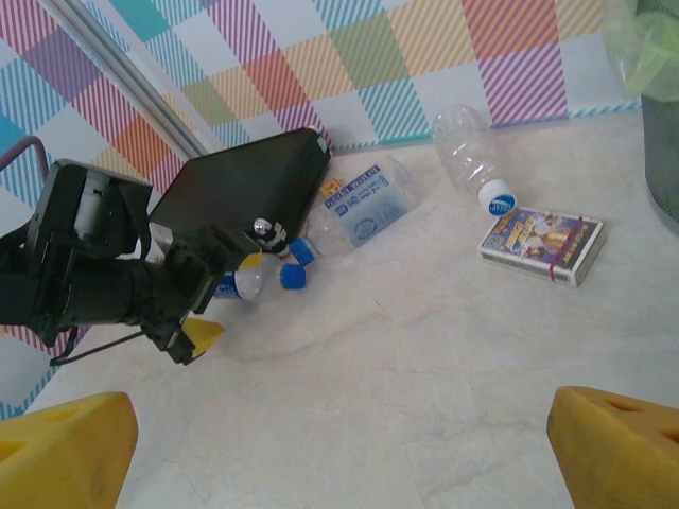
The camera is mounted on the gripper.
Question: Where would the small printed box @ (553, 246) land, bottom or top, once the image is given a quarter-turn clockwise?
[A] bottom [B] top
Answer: [A]

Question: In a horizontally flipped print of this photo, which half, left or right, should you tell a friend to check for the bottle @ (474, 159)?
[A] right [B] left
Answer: [B]

